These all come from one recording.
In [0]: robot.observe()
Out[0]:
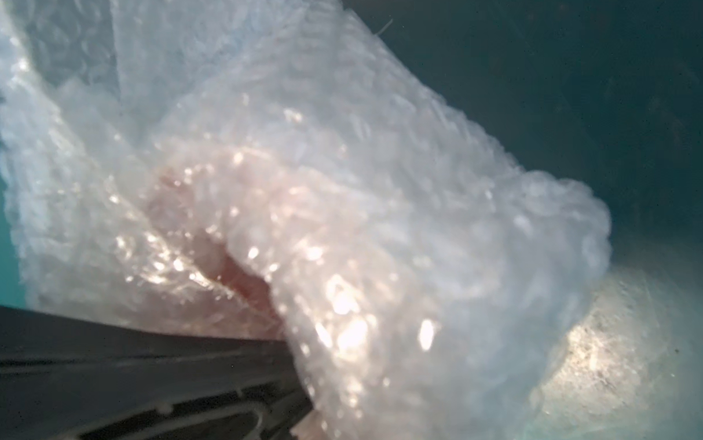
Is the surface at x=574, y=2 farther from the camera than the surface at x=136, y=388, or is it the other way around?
the surface at x=574, y=2
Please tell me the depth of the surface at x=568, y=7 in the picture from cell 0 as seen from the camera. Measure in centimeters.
about 11.5 cm
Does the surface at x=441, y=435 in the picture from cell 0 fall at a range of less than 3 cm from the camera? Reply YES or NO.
NO
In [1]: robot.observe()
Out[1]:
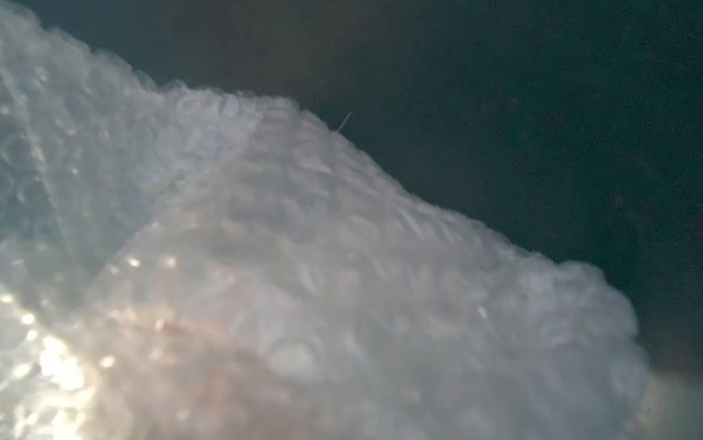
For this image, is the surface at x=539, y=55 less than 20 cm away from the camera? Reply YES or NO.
YES
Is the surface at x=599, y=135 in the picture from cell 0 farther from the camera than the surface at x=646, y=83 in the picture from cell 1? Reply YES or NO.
YES
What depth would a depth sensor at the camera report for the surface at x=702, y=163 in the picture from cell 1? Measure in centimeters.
about 9.5 cm
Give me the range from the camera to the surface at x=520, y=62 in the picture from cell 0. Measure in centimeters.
about 12.3 cm
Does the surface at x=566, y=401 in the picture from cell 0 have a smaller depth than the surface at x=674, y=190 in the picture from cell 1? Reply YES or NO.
NO
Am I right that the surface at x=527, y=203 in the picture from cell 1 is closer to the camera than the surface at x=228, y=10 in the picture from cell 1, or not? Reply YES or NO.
YES
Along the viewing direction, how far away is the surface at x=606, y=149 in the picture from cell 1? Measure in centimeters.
about 10.2 cm
